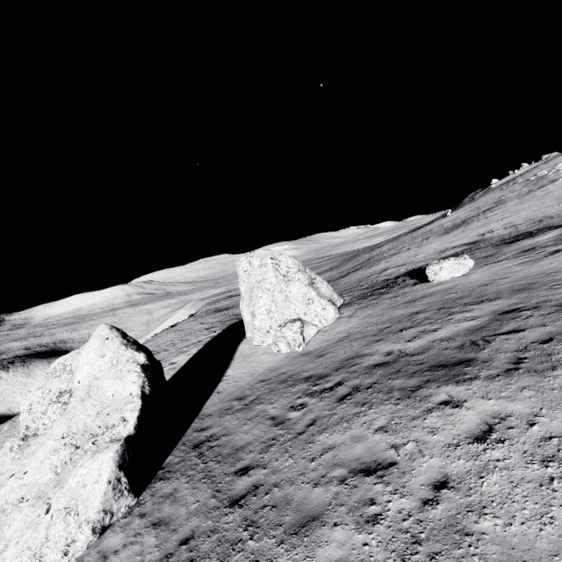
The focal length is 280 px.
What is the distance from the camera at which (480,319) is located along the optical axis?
10.6 metres

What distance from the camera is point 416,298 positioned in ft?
52.5

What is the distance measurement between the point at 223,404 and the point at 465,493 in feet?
34.5

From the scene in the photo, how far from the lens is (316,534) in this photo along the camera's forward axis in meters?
5.36

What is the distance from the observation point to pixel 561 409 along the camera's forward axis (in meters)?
5.47

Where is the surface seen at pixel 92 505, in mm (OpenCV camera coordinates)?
(-5342, 6363, 7969)

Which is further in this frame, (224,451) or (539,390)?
(224,451)

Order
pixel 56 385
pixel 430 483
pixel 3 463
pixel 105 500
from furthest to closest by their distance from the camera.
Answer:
pixel 56 385, pixel 3 463, pixel 105 500, pixel 430 483

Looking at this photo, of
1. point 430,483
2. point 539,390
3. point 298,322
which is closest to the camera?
point 430,483

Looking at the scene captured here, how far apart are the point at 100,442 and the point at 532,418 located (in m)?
11.9

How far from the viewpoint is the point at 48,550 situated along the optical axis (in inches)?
292

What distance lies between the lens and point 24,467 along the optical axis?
9.35 metres

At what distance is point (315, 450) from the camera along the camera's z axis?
24.8ft

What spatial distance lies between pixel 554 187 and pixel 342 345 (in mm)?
40056

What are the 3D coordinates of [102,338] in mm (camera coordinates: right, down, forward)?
(-7691, 2475, 12094)

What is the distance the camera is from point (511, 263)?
1589 centimetres

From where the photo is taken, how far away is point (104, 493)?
8195 millimetres

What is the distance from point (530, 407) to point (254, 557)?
6322mm

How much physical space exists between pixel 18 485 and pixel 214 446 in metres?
5.98

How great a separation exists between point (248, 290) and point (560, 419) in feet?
51.3

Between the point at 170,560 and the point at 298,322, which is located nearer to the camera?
the point at 170,560

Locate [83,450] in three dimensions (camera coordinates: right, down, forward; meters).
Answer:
(-6.55, 5.65, 9.34)

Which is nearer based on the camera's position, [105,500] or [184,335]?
[105,500]
